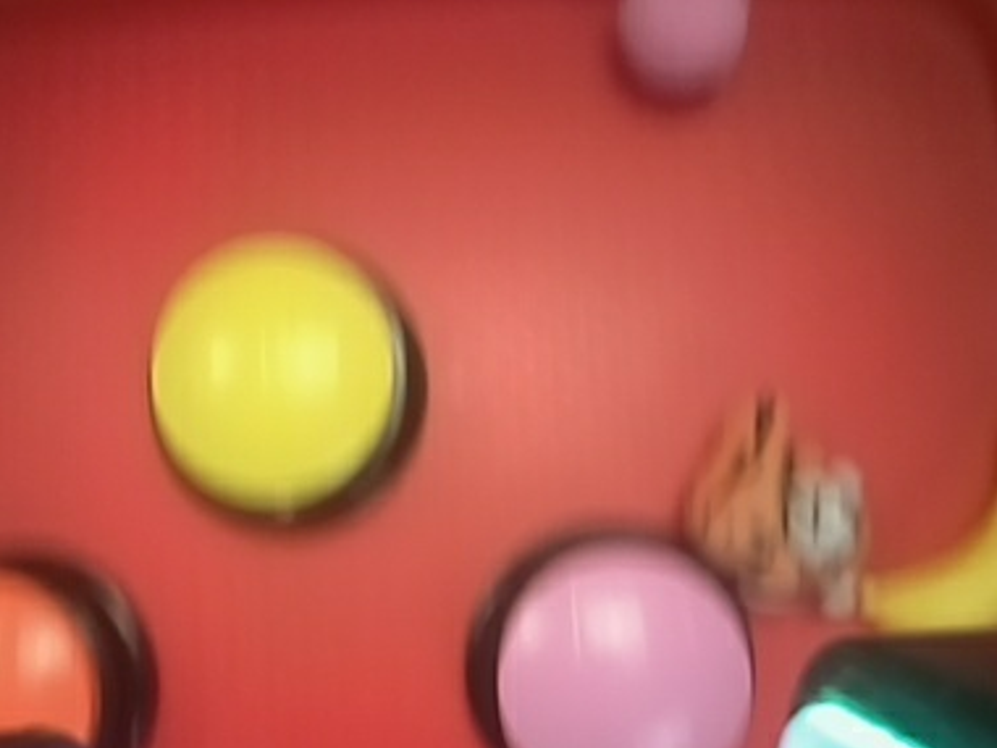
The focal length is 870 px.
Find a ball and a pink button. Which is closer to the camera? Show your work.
Ball: pixel (686, 14), depth ≈ 27.1 cm
Pink button: pixel (623, 681), depth ≈ 23.7 cm
Comparison: 23.7 < 27.1
Answer: pink button
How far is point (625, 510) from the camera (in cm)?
27.9
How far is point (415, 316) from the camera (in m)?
0.29
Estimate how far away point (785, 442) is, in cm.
26.1
